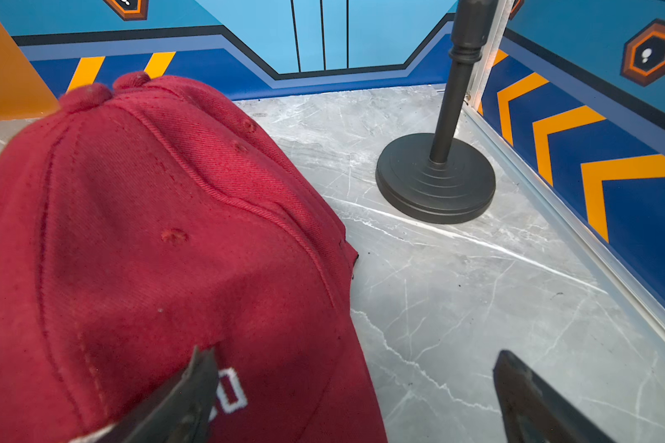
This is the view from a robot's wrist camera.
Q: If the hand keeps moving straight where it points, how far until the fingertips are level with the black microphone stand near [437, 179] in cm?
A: 17.8 cm.
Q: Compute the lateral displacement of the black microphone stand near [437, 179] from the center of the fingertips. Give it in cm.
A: 7.5 cm right.
